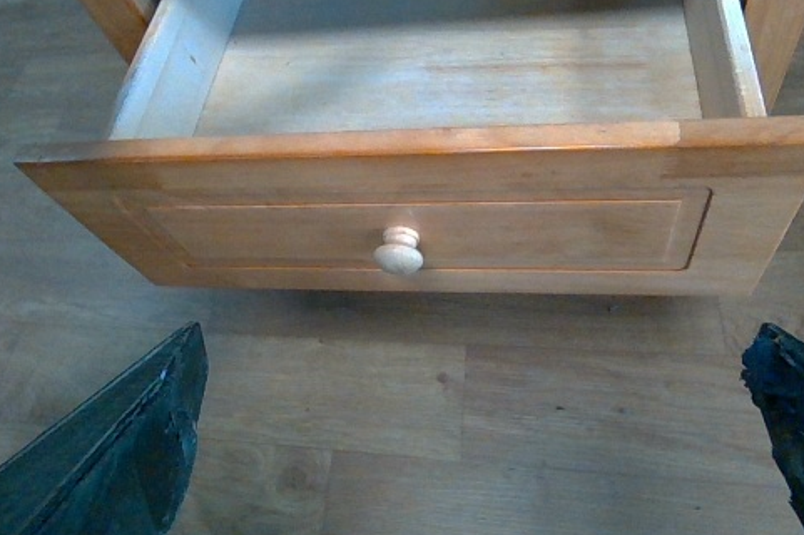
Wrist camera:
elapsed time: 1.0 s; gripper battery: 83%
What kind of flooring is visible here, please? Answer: Wood-look plank flooring
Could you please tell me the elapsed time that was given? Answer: The elapsed time given is 1.0 s.
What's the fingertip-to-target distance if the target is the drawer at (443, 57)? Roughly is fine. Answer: 0.37 metres.
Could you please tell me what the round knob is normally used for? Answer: It is normally used as a handle to pull something open or push it closed.
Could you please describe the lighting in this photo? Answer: The lighting is fairly dim and soft, with a cool, bluish tint in places.
